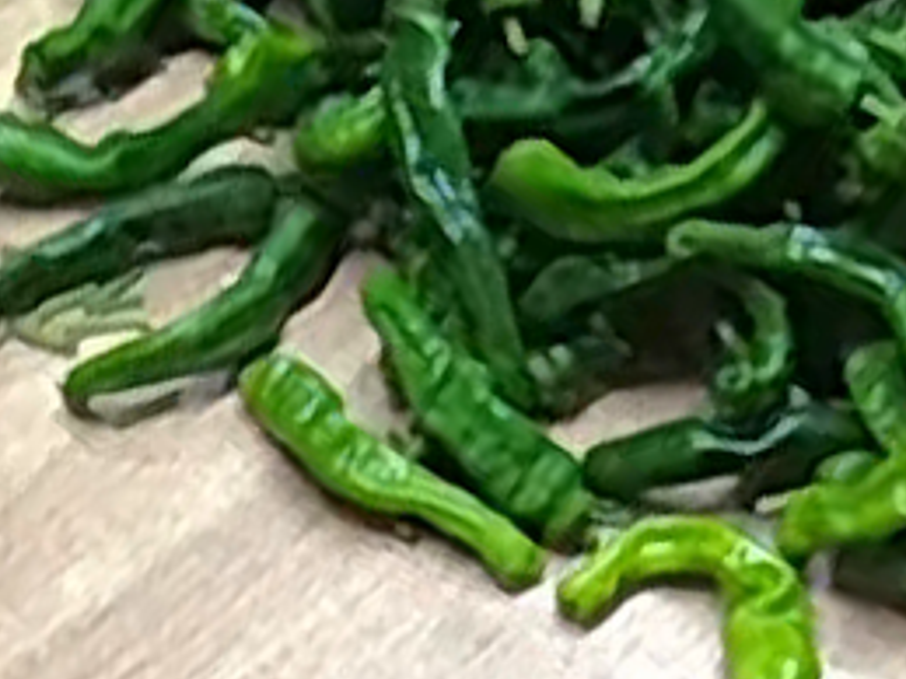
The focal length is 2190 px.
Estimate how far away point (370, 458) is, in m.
0.668
